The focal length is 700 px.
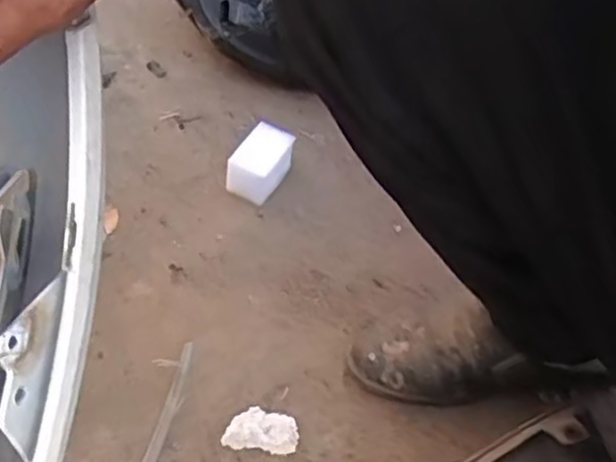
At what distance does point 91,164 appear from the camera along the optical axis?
1.282ft

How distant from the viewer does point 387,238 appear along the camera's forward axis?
79.8 cm

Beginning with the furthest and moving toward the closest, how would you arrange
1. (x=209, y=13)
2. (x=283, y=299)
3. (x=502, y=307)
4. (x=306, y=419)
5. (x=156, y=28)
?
(x=156, y=28) → (x=209, y=13) → (x=283, y=299) → (x=306, y=419) → (x=502, y=307)

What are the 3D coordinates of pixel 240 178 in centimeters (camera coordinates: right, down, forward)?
(-7.7, -6.0, 79.3)

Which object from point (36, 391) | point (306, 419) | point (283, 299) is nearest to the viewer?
point (36, 391)

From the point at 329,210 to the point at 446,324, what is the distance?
213mm

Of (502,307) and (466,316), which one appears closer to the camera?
(502,307)

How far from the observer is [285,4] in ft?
1.307

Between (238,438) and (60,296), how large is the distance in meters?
0.284

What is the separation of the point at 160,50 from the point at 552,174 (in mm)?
713

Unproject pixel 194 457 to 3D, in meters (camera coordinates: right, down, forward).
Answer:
(-0.101, 0.202, 0.616)

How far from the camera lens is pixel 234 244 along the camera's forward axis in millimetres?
772

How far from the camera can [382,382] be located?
658 millimetres

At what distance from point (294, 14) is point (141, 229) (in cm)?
43.3

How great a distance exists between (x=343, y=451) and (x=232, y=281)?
0.689ft

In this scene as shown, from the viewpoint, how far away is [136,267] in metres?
0.738

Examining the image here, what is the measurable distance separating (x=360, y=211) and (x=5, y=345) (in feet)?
1.715

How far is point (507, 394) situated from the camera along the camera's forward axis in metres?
0.678

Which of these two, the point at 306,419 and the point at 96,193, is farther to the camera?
the point at 306,419

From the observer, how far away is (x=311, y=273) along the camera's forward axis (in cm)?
75.5

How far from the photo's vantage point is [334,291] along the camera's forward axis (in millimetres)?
742

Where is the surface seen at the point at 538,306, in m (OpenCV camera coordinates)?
(0.176, 0.058, 0.541)

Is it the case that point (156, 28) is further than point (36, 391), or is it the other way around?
point (156, 28)
